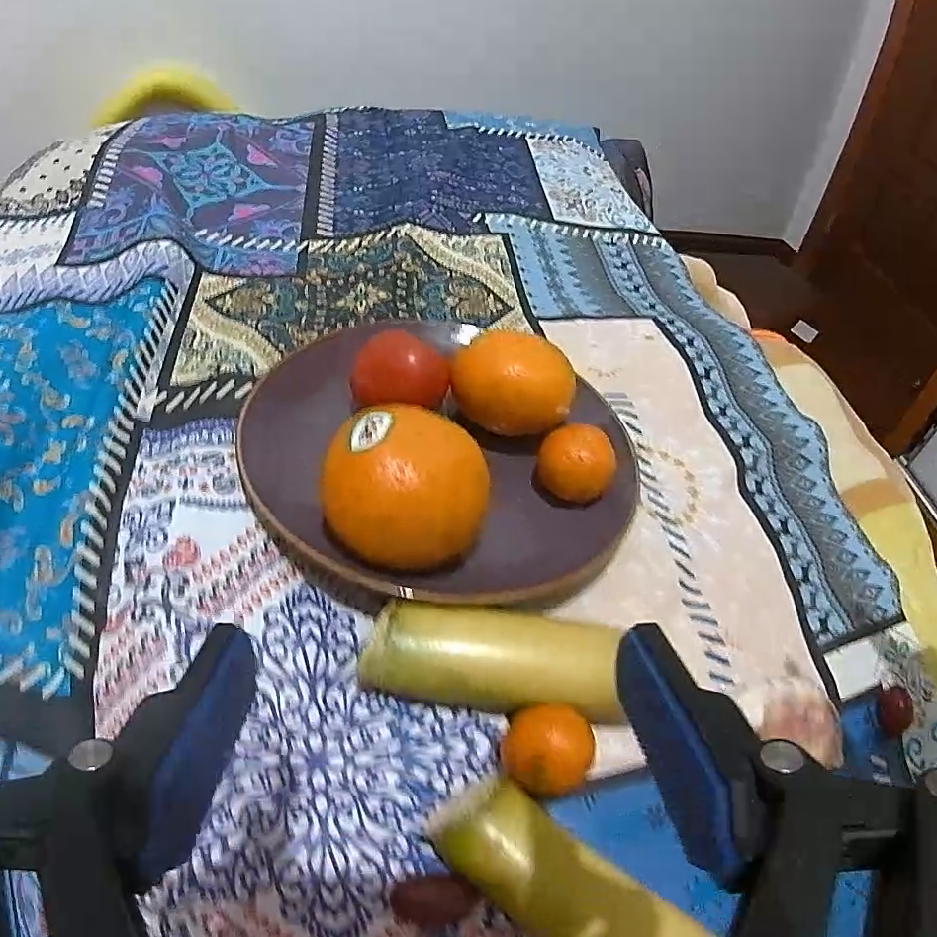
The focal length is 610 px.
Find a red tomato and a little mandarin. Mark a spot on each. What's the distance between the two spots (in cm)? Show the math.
Red tomato: at (399, 370), depth ≈ 28.3 cm
Little mandarin: at (577, 461), depth ≈ 27.2 cm
Difference in the image plane ≈ 9.2 cm
Depth difference = 28.3 - 27.2 = 1.1 cm
Straight-line distance = √(difference in the image plane² + depth difference²) = √(9.2² + 1.1²) = 9.3 cm
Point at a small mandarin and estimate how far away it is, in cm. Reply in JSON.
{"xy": [547, 748], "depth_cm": 19.0}
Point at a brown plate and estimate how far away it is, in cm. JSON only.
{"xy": [280, 451], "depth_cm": 27.3}
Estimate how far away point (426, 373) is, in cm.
28.6
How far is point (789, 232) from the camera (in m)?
1.913
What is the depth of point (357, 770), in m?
0.199
